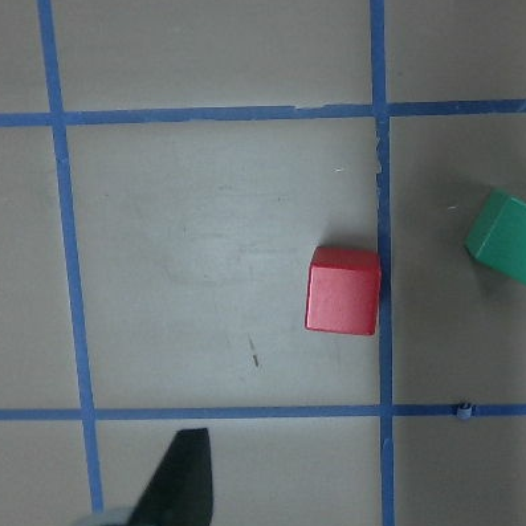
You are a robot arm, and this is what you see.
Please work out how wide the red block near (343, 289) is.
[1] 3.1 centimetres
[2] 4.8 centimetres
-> [2]
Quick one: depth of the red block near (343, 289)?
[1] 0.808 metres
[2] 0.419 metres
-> [2]
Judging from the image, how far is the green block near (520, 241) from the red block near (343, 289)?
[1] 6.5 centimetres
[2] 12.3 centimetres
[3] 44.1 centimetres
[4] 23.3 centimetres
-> [2]
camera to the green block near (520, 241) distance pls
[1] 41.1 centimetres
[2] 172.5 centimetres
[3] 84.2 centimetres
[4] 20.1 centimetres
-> [1]
